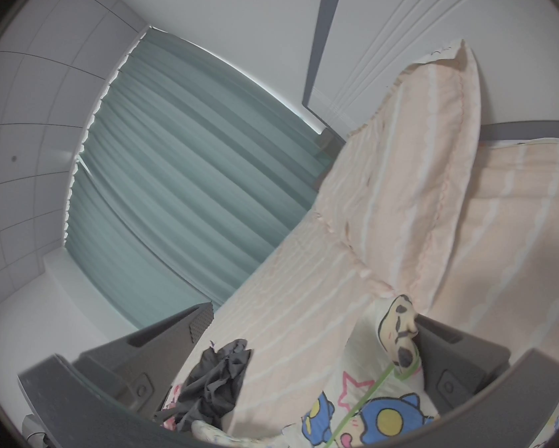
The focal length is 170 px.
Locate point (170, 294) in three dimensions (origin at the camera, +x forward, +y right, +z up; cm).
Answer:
(167.6, -122.9, -79.3)

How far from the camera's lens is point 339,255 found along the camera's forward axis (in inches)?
16.97

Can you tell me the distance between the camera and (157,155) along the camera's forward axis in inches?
49.66

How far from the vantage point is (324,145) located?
1.09 m

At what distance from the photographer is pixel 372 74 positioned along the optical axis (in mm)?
315

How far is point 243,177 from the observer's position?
131.6 centimetres

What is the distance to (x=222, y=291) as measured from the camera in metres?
1.60

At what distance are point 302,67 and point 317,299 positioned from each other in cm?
83.0

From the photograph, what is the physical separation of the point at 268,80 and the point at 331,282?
1.20m

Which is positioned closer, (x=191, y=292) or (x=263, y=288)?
(x=263, y=288)

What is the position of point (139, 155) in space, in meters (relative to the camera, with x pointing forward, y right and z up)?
(1.262, -1.297, 0.613)

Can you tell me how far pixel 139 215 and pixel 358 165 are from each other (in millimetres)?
1874

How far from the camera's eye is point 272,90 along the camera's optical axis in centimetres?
105.3

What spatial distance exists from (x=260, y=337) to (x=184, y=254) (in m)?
1.32

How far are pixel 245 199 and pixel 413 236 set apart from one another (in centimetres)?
126.4

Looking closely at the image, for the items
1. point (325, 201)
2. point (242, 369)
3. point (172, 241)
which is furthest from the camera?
point (172, 241)

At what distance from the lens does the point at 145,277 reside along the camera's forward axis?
5.354 feet

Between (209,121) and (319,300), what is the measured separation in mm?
1445

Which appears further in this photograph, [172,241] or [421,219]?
[172,241]

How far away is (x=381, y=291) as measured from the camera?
0.25 meters

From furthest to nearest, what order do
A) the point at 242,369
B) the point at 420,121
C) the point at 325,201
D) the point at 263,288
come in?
the point at 263,288
the point at 325,201
the point at 242,369
the point at 420,121

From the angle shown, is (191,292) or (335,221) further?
(191,292)

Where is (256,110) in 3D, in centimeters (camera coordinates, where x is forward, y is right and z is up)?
(119.2, -19.2, 88.5)
